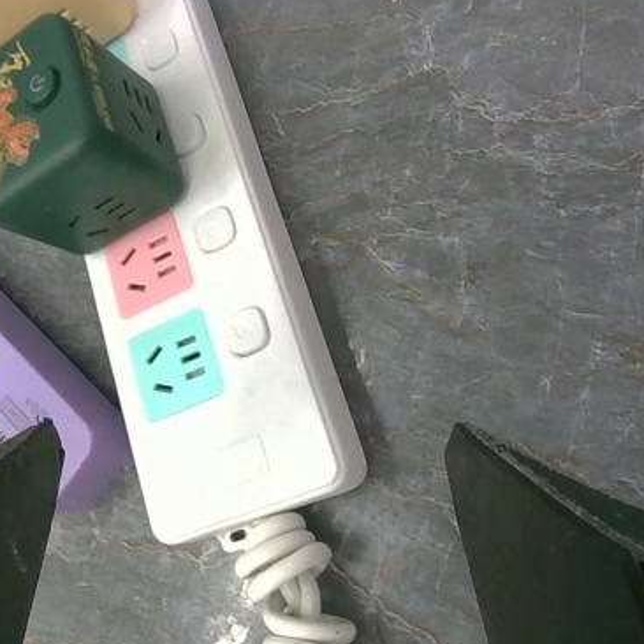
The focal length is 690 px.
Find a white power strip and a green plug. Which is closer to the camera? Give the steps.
White power strip: at (243, 437), depth ≈ 23.8 cm
Green plug: at (60, 129), depth ≈ 21.3 cm
Comparison: 21.3 < 23.8
Closer: green plug
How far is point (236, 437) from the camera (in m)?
0.24
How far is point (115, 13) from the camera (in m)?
0.27
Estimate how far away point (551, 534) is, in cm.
9.5
